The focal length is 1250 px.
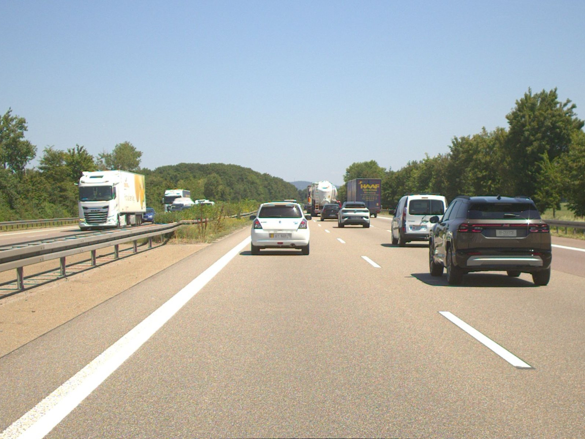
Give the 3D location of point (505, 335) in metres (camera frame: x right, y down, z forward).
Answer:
(2.47, 1.34, 14.54)

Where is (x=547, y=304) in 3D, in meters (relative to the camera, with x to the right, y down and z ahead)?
(3.91, 1.29, 19.16)

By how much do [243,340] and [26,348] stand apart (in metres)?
2.36

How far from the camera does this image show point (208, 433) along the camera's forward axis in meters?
8.27

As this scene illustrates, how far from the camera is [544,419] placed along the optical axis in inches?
350

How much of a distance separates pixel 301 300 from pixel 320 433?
11153 mm

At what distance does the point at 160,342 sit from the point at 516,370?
13.5 feet

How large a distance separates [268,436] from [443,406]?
179 centimetres

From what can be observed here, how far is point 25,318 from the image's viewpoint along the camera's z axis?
16192mm

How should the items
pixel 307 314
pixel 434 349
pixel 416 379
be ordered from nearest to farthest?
pixel 416 379 < pixel 434 349 < pixel 307 314

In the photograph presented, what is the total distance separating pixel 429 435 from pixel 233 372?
11.4ft

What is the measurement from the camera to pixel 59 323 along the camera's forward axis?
51.1 feet

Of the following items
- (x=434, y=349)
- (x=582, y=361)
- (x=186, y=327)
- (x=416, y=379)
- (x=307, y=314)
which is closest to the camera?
(x=416, y=379)

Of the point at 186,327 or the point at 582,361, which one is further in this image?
the point at 186,327

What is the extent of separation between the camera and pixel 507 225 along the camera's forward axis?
21.5m

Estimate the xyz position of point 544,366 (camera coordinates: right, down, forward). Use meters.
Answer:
(2.41, 1.39, 11.94)

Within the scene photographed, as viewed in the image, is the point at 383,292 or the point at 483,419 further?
the point at 383,292

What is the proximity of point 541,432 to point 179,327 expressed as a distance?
7.42 m

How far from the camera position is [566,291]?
2188cm

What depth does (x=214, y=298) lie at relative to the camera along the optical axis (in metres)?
19.6

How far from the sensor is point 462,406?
9.45m

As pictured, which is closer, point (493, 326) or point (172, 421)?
point (172, 421)

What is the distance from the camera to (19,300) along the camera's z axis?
63.0 feet
